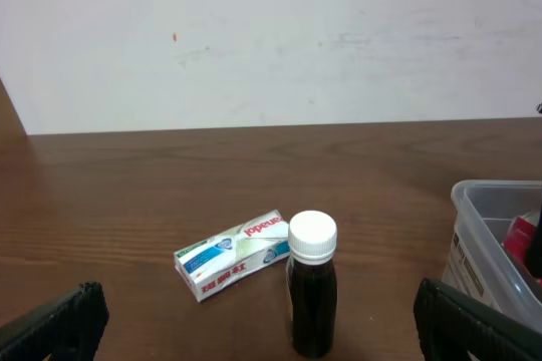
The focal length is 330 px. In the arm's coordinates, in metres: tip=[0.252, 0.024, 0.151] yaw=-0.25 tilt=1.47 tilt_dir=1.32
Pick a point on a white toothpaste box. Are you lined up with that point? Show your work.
White toothpaste box: pixel (220, 260)
Spot straight below the gripper: below the picture
Offset right in the picture: about -0.035 m
Offset up in the picture: about 0.146 m
Picture right, in the arm's axes = (cos(yaw), sin(yaw)) = (cos(-0.25), sin(-0.25)) = (0.969, -0.247)
Picture up, in the arm's axes = (-sin(yaw), cos(yaw)) = (0.247, 0.969)
Move = offset right * picture right + offset up * picture up = -0.035 * (0.969, -0.247) + 0.146 * (0.247, 0.969) = (0.002, 0.150) m
Target = tip + move = (0.252, 0.024) + (0.002, 0.150) = (0.254, 0.174) m
Length of the move = sqrt(0.002^2 + 0.150^2) = 0.150 m
Lined up (within 0.02 m)? 0.150 >= 0.02, so no
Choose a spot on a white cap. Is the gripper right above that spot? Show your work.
White cap: pixel (313, 227)
Spot straight below the gripper: below the picture
Offset right in the picture: about 0.035 m
Offset up in the picture: about 0.089 m
Picture right, in the arm's axes = (cos(yaw), sin(yaw)) = (cos(-0.25), sin(-0.25)) = (0.969, -0.247)
Picture up, in the arm's axes = (-sin(yaw), cos(yaw)) = (0.247, 0.969)
Move = offset right * picture right + offset up * picture up = 0.035 * (0.969, -0.247) + 0.089 * (0.247, 0.969) = (0.056, 0.078) m
Target = tip + move = (0.252, 0.024) + (0.056, 0.078) = (0.308, 0.102) m
Length of the move = sqrt(0.056^2 + 0.078^2) = 0.096 m
Lined up (within 0.02 m)? 0.096 >= 0.02, so no
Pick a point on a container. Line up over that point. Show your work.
Container: pixel (492, 201)
Spot straight below the gripper: below the picture
Offset right in the picture: about 0.179 m
Offset up in the picture: about 0.139 m
Picture right, in the arm's axes = (cos(yaw), sin(yaw)) = (cos(-0.25), sin(-0.25)) = (0.969, -0.247)
Picture up, in the arm's axes = (-sin(yaw), cos(yaw)) = (0.247, 0.969)
Move = offset right * picture right + offset up * picture up = 0.179 * (0.969, -0.247) + 0.139 * (0.247, 0.969) = (0.208, 0.090) m
Target = tip + move = (0.252, 0.024) + (0.208, 0.090) = (0.460, 0.114) m
Length of the move = sqrt(0.208^2 + 0.090^2) = 0.227 m
Lined up before moving (within 0.02 m)? 0.227 >= 0.02, so no
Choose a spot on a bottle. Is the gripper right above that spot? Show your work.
Bottle: pixel (311, 279)
Spot straight below the gripper: below the picture
Offset right in the picture: about 0.032 m
Offset up in the picture: about 0.075 m
Picture right, in the arm's axes = (cos(yaw), sin(yaw)) = (cos(-0.25), sin(-0.25)) = (0.969, -0.247)
Picture up, in the arm's axes = (-sin(yaw), cos(yaw)) = (0.247, 0.969)
Move = offset right * picture right + offset up * picture up = 0.032 * (0.969, -0.247) + 0.075 * (0.247, 0.969) = (0.050, 0.065) m
Target = tip + move = (0.252, 0.024) + (0.050, 0.065) = (0.302, 0.089) m
Length of the move = sqrt(0.050^2 + 0.065^2) = 0.082 m
Lined up (within 0.02 m)? 0.082 >= 0.02, so no
